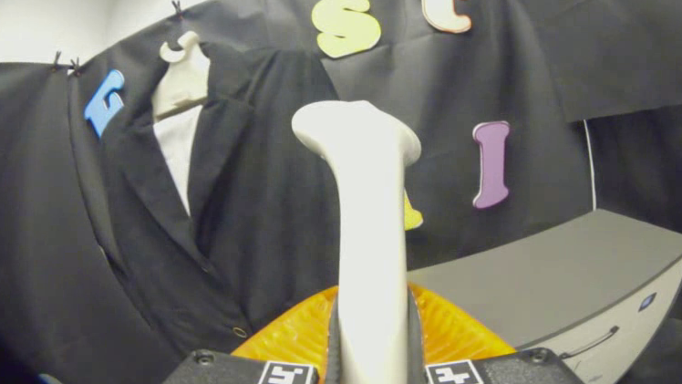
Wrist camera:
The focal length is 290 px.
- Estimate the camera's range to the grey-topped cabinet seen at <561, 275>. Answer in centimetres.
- 34.8 centimetres.
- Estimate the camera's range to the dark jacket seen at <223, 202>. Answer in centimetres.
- 33.8 centimetres.
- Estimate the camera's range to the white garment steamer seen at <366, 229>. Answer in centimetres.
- 13.3 centimetres.
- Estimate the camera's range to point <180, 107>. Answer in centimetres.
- 33.7 centimetres.
